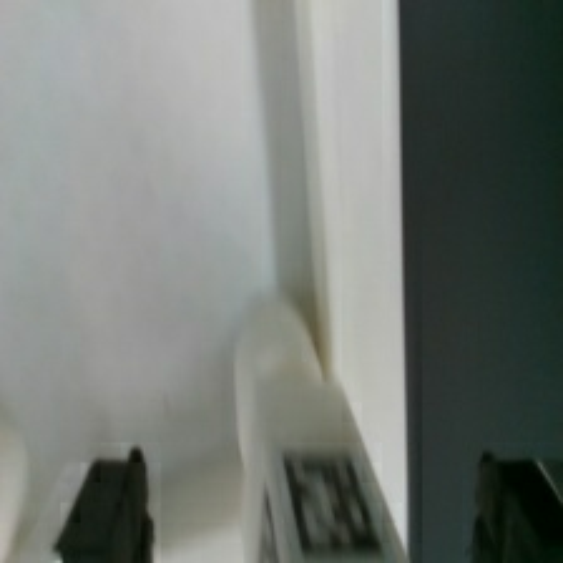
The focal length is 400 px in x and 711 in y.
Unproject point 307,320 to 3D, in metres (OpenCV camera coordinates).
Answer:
(0.009, 0.010, 0.159)

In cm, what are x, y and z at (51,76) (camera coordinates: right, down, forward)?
(-7.5, -3.6, 12.8)

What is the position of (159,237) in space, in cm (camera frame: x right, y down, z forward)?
(-4.6, -0.8, 14.5)

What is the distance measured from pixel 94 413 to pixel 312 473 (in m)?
0.10

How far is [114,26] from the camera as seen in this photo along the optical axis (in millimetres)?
128

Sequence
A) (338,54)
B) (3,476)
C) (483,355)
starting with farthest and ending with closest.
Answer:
(483,355), (3,476), (338,54)

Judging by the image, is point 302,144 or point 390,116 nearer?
point 390,116

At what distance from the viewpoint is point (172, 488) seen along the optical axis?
158 millimetres

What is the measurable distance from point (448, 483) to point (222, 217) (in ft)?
0.44

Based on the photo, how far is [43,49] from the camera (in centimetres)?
12.6

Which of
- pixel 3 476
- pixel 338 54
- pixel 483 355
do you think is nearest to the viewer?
pixel 338 54

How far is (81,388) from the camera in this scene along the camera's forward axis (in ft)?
0.49

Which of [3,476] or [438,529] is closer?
[3,476]

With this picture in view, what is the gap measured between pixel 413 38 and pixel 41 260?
141 mm

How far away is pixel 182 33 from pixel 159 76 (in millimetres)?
11

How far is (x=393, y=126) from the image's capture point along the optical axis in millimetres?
125

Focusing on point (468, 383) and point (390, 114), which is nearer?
point (390, 114)

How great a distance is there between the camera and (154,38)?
13.1 centimetres

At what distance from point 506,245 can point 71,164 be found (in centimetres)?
17.4

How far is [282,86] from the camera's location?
5.56 inches

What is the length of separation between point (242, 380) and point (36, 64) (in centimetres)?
8.9

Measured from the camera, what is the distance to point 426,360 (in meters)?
0.18

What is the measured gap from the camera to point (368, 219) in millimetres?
129
